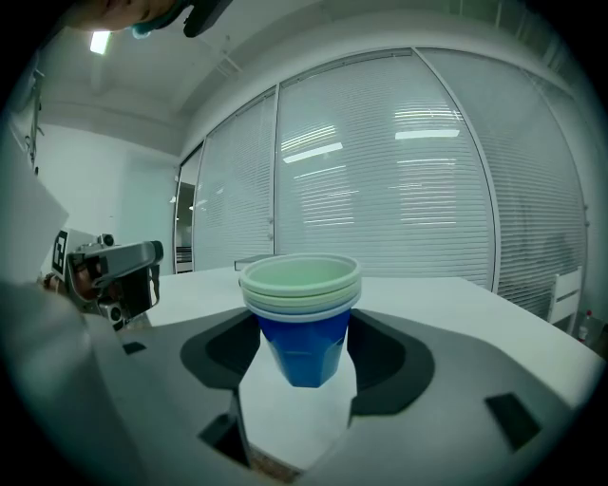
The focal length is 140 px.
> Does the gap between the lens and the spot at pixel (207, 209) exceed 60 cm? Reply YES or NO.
YES
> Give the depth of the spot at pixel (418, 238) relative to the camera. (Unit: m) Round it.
0.49
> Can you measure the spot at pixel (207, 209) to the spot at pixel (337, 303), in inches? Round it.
57
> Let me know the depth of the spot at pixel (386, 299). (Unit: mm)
330
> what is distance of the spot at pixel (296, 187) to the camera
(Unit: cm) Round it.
75
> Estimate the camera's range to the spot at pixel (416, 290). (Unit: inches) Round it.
14
